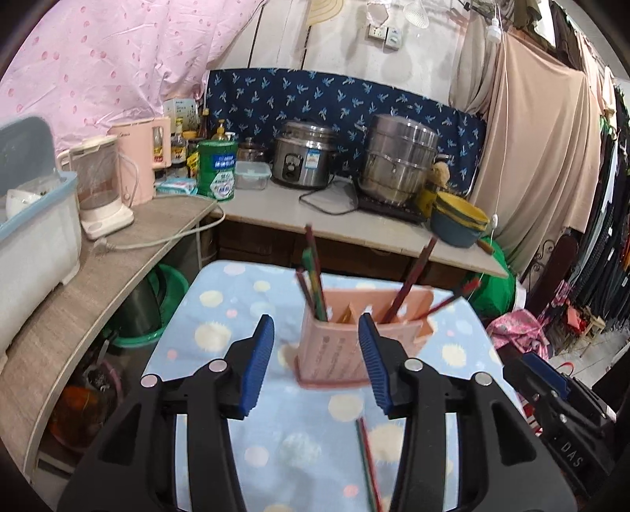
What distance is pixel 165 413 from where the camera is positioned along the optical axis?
0.191ft

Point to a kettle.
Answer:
[100,185]

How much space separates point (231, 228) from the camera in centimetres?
81.9

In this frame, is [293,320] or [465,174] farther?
[465,174]

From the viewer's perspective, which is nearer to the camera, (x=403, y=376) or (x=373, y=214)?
(x=403, y=376)

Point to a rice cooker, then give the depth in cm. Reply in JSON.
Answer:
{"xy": [303, 159], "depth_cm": 85.5}

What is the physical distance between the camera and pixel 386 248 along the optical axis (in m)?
0.69

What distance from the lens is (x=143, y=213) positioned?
52.3cm

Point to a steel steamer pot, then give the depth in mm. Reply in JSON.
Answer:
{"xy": [398, 157], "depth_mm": 754}

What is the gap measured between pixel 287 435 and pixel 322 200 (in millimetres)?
771

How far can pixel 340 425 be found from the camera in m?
0.27

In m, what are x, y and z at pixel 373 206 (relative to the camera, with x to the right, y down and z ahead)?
(0.211, -0.178, 0.853)

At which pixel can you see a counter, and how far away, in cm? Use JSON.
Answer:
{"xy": [275, 212], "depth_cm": 71.7}

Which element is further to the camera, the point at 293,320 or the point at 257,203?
the point at 257,203

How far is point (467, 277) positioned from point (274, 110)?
118.2cm

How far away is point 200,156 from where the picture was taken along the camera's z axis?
24.61 inches

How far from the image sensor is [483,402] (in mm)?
52

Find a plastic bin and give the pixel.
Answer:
(35, 236)

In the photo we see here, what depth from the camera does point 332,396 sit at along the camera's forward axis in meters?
0.31

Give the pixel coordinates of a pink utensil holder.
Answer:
[354, 342]

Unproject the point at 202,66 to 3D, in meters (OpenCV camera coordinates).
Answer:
(-0.522, -0.876, 0.770)

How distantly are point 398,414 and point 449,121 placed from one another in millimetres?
1313

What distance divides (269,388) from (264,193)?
0.68 m
